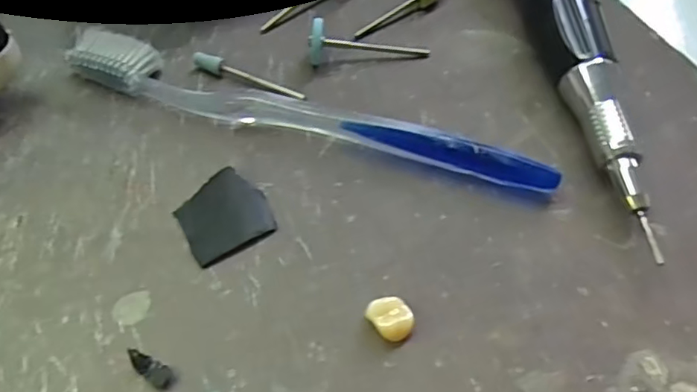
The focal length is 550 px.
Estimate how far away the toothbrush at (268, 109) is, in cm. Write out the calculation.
Opposite edges: (71, 46), (549, 194)
Actual span across the line of sight: about 17.5 cm
Span in pixels = sqrt((549 - 71)^2 + (194 - 46)^2) = 500 px
Distance = focal length * actual span / span in pixels = 550 * 17.5 / 500 = 19.2 cm
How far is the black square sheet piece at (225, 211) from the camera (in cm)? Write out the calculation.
Opposite edges: (184, 235), (263, 192)
Actual span across the line of sight: about 2.9 cm
Span in pixels = sqrt((263 - 184)^2 + (235 - 192)^2) = 90 px
Distance = focal length * actual span / span in pixels = 550 * 2.9 / 90 = 17.7 cm
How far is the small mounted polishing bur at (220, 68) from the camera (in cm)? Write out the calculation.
Opposite edges: (193, 56), (304, 100)
Actual span across the line of sight: about 4.6 cm
Span in pixels = sqrt((304 - 193)^2 + (100 - 56)^2) = 119 px
Distance = focal length * actual span / span in pixels = 550 * 4.6 / 119 = 21.3 cm
